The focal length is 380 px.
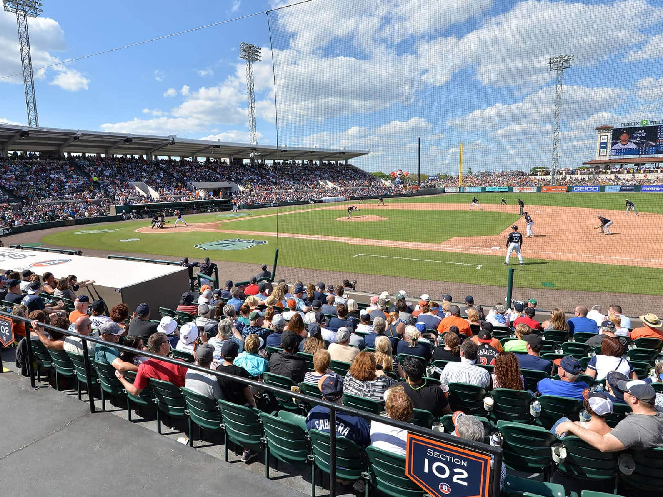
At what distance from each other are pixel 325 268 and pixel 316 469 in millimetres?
13989

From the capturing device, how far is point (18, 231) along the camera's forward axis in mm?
31779

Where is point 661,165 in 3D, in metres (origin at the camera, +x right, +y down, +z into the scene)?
(47.59, -12.12, 57.48)

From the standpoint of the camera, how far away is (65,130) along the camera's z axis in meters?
43.9

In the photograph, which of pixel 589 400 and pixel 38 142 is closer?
pixel 589 400

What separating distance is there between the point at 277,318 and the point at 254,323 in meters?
0.64

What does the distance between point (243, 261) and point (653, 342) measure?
1635 centimetres

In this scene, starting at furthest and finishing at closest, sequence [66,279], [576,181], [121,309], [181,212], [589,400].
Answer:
[576,181]
[181,212]
[66,279]
[121,309]
[589,400]

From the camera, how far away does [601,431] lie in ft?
11.8

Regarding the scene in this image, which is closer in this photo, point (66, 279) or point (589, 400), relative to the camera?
point (589, 400)

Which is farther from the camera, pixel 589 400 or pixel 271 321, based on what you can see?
pixel 271 321

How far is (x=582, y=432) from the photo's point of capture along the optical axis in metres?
3.55

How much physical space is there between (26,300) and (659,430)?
31.1 feet

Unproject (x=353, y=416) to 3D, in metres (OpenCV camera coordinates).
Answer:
(0.20, 1.63, 3.78)

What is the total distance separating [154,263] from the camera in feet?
39.7

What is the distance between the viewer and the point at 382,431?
11.6ft

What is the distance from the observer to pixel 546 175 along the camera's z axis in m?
58.6

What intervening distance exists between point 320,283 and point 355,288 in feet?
14.5

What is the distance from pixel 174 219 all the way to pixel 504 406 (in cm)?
3987

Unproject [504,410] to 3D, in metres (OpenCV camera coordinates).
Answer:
(2.01, 1.88, 4.62)

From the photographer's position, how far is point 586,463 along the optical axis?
3.72m

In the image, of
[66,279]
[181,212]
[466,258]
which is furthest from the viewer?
[181,212]

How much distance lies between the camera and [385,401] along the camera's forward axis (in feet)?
12.6
